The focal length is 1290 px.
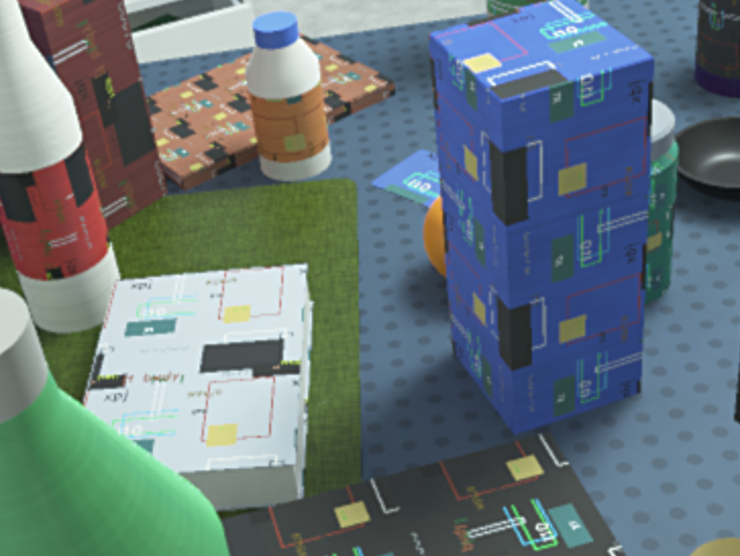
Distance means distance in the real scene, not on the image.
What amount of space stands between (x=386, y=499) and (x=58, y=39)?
1.201 ft

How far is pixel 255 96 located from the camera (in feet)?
2.878

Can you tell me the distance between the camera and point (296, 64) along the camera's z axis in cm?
86.5

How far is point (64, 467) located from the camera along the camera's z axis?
274 mm

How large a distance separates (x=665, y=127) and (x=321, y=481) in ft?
0.848

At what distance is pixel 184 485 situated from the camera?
31.7 centimetres

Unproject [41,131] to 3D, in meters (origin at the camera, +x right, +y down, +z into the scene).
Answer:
(-0.182, -0.082, 0.708)

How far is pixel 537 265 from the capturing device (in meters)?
0.618

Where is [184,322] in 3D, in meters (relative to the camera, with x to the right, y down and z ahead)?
(-0.106, 0.025, 0.731)

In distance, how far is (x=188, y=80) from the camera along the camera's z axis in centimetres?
102.7

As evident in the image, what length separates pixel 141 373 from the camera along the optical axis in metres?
0.696

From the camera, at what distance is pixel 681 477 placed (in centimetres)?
63.9
